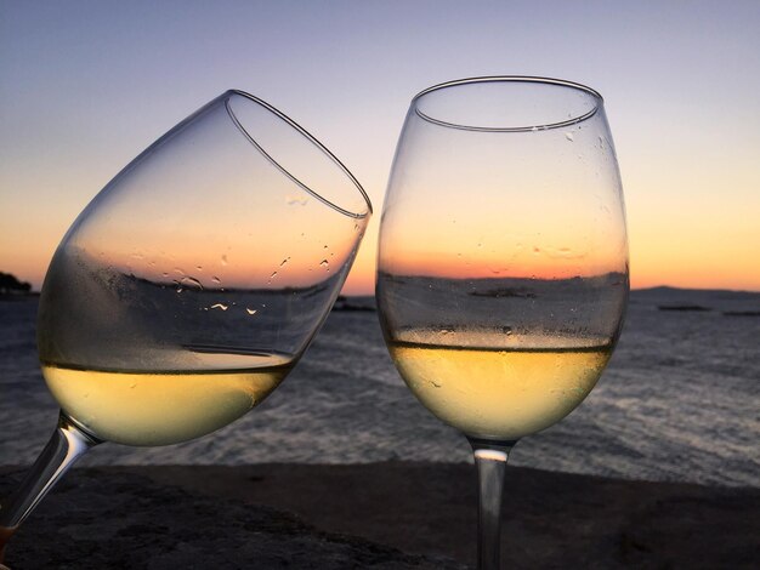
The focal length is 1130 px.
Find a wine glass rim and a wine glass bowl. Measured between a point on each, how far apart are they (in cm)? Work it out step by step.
Wine glass rim: pixel (511, 80), depth ≈ 37.5 cm
Wine glass bowl: pixel (196, 278), depth ≈ 35.3 cm
Difference in the image plane ≈ 12.1 cm
Depth difference = 37.5 - 35.3 = 2.2 cm
Straight-line distance = sqrt(difference in the image plane^2 + depth difference^2) = sqrt(12.1^2 + 2.2^2) = 12.3 cm
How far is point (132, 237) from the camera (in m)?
0.355
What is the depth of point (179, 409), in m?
0.364
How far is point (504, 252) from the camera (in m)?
0.357
